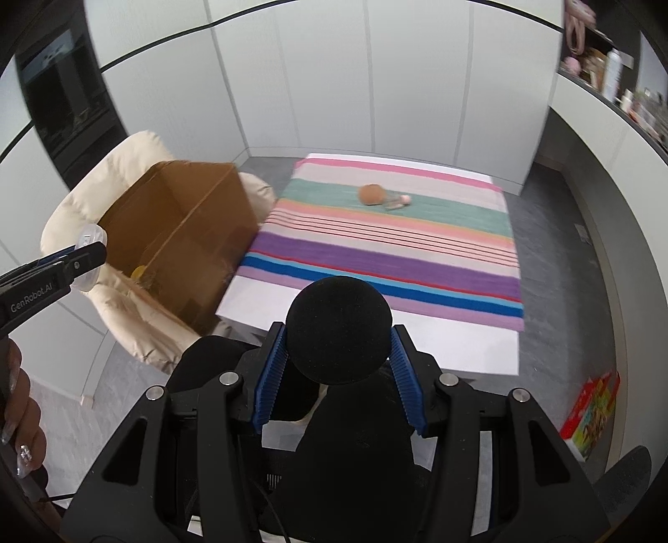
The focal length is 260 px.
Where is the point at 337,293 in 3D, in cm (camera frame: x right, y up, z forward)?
(0.1, -1.3, 12.0)

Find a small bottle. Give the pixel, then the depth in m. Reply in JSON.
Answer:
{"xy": [397, 203], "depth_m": 0.556}

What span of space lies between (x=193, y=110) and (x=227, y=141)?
1.181 ft

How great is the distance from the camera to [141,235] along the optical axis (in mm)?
525

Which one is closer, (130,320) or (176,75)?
(130,320)

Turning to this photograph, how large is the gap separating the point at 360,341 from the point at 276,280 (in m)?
0.381

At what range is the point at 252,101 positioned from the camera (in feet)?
4.262

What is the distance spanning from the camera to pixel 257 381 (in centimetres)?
7.5

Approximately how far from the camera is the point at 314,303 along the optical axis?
4.68 inches

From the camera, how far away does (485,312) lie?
0.391 metres

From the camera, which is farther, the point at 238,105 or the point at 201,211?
the point at 238,105

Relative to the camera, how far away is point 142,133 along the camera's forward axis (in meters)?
0.556

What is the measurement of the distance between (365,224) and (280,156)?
132.5 centimetres

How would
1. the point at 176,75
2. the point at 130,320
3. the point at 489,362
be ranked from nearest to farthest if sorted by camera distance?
1. the point at 489,362
2. the point at 130,320
3. the point at 176,75

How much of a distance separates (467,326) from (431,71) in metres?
1.134

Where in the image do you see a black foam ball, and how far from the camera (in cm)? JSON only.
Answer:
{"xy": [339, 330], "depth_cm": 11.4}

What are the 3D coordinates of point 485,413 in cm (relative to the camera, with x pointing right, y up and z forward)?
(4.7, -4.7, 6.0)

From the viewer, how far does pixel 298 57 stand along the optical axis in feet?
3.295

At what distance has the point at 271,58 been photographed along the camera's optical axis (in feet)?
3.393

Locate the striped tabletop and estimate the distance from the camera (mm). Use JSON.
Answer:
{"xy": [397, 259], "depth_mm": 475}
